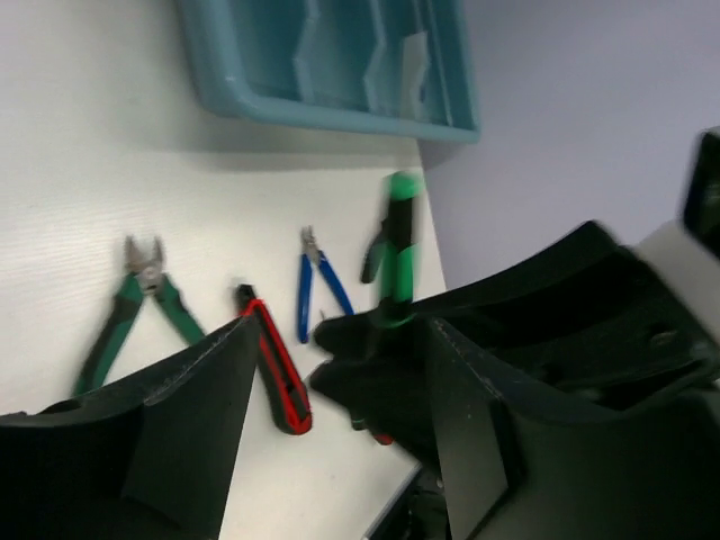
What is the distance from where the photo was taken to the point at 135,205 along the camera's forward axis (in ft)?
1.031

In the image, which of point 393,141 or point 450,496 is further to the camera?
point 393,141

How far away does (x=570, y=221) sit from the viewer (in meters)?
0.668

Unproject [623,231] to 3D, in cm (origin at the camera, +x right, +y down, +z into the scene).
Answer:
(39.2, -6.7, 63.6)

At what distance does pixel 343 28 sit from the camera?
49.6 centimetres

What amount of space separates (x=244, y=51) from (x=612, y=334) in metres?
0.382

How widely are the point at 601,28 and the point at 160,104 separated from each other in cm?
58.3

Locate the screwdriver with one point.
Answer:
(396, 253)

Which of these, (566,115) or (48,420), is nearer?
(48,420)

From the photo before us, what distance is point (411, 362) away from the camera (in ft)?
0.494

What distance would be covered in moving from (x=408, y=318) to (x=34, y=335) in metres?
0.234

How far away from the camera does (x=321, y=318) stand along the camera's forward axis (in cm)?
47.4

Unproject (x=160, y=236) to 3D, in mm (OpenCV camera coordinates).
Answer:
(-147, -30, 329)

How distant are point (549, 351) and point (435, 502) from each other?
49.5 centimetres

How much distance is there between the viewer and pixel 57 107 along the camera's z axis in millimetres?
278

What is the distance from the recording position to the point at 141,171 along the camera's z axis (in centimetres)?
32.1

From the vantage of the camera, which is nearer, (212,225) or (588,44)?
(212,225)

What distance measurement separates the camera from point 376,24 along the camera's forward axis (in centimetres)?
47.8
